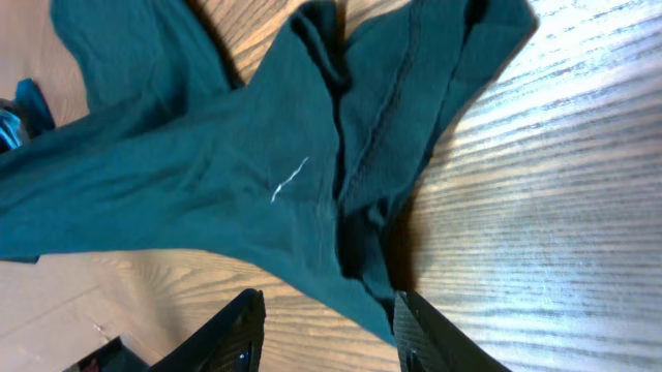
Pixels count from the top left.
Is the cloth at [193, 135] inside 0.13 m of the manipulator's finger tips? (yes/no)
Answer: No.
